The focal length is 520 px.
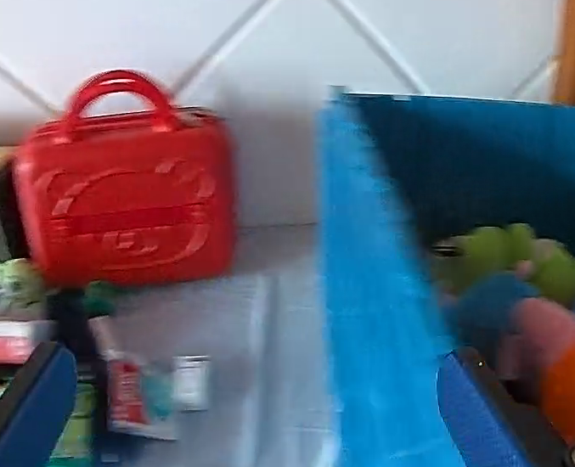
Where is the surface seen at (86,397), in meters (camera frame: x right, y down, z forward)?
(-0.214, 0.179, 0.514)

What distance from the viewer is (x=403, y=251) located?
0.934 feet

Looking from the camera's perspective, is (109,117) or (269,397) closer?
(269,397)

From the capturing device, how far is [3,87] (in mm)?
712

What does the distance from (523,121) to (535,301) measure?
295mm

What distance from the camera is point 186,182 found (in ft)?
2.170

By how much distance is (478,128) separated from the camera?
606 millimetres

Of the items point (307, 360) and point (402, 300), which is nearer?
point (402, 300)

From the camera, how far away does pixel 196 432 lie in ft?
1.727

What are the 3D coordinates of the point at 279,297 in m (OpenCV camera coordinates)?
(-0.010, 0.090, 0.732)

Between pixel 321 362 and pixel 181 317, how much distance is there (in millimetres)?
199

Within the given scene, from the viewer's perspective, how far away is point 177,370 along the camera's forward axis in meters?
0.572

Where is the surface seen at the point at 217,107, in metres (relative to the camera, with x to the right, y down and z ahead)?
(-0.107, -0.195, 0.789)

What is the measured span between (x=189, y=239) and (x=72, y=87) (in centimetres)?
30.7

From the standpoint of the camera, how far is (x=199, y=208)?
68.3 centimetres

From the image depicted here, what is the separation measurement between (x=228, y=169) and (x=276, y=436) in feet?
1.134

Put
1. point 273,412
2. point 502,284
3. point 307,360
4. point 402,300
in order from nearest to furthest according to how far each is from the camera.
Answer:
point 402,300 → point 502,284 → point 273,412 → point 307,360

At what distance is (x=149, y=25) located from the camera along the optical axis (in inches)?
27.86

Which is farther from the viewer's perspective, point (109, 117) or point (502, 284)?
point (109, 117)

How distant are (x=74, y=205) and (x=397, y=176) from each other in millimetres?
411

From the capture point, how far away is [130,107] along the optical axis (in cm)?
71.3

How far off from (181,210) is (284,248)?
0.705 feet

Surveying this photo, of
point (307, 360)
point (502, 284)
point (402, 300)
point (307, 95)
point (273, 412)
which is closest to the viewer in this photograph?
point (402, 300)
